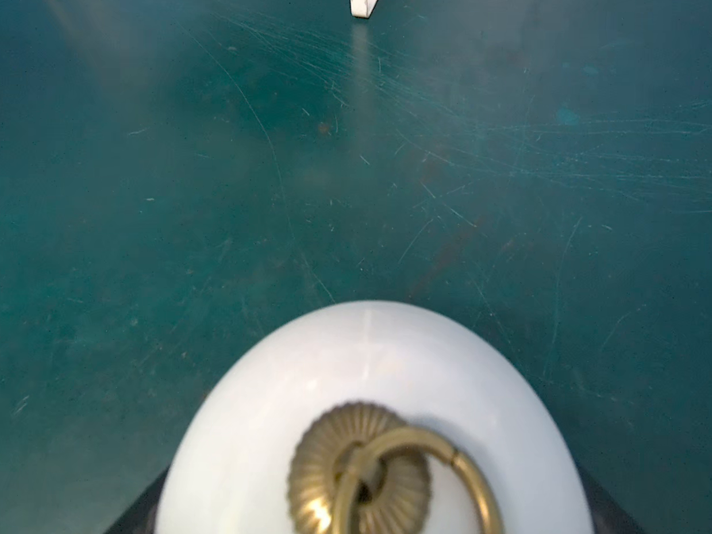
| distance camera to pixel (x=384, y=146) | 0.22 metres. |
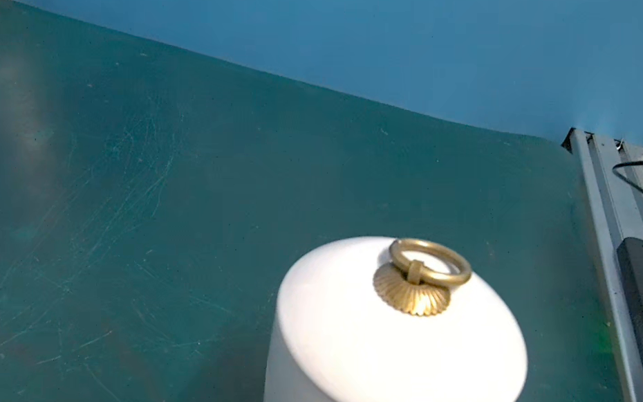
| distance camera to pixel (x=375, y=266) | 0.14 metres. |
